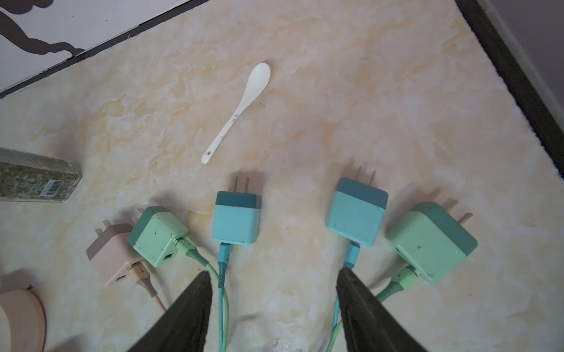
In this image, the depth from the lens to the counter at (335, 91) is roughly 21.6 centimeters.
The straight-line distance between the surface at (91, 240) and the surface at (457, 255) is 37.3 centimeters.
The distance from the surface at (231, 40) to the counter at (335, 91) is 15.0 centimeters.
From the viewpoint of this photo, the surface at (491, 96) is 18.5 centimeters away.
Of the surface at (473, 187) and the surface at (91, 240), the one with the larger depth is the surface at (91, 240).
